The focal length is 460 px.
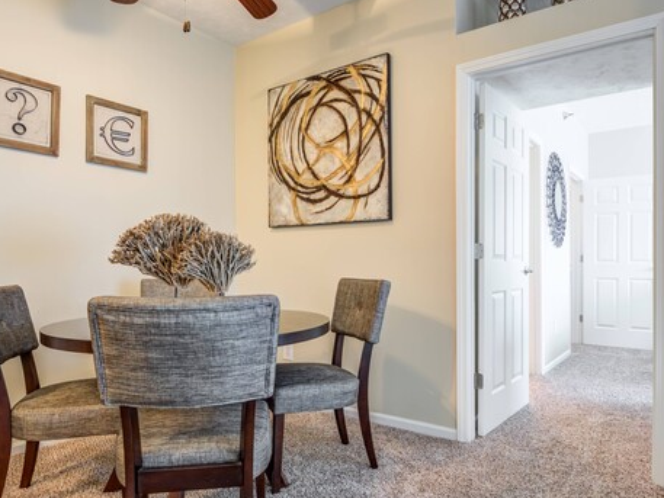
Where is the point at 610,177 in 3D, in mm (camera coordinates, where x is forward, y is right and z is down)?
(5368, 3184, -807)

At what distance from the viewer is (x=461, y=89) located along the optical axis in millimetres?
2510

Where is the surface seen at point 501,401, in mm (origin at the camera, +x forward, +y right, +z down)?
(2723, 1002, 901)

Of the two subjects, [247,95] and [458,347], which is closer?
[458,347]

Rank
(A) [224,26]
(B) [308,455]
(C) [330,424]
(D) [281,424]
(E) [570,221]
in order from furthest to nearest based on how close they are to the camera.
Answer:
(E) [570,221], (A) [224,26], (C) [330,424], (B) [308,455], (D) [281,424]

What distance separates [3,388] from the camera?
166 cm

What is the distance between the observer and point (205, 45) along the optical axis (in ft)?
10.9

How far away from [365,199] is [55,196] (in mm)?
1721

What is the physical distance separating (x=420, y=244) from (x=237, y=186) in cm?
155

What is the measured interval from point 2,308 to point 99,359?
955mm

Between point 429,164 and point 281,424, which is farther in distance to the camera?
point 429,164

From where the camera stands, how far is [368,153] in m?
2.80

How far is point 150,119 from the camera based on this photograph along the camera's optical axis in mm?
2967

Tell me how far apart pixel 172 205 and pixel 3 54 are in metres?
1.17

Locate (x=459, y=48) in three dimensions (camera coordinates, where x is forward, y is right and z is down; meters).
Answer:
(2.52, 0.68, -1.07)

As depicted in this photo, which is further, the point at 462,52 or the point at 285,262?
the point at 285,262

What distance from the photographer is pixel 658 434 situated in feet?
6.40

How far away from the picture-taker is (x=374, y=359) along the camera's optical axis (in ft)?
9.21

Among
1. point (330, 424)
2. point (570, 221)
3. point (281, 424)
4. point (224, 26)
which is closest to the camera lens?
point (281, 424)

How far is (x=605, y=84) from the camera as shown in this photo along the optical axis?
2805mm

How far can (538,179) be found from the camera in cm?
390

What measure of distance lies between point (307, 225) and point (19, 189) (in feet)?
5.28

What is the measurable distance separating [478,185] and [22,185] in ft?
7.85
